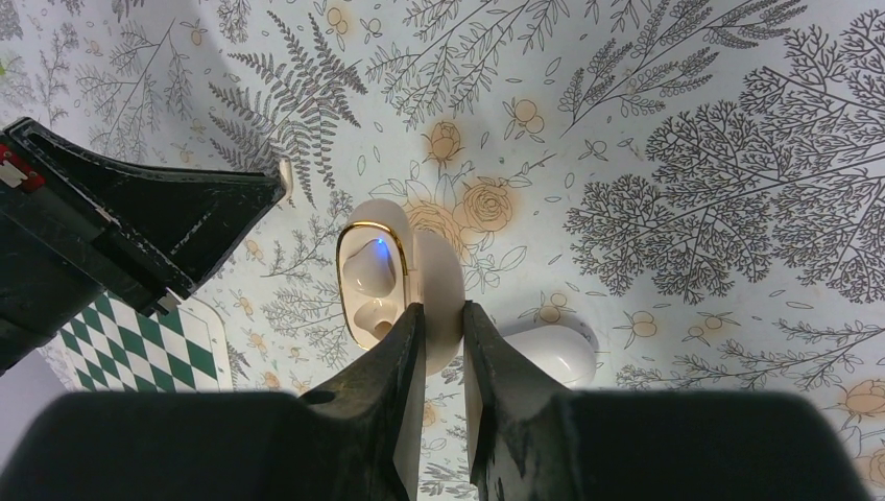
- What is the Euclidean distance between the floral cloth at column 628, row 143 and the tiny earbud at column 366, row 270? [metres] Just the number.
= 0.125
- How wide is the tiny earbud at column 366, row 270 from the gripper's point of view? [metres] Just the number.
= 0.016
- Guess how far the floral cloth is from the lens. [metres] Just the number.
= 0.191
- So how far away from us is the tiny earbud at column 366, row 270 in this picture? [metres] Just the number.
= 0.142
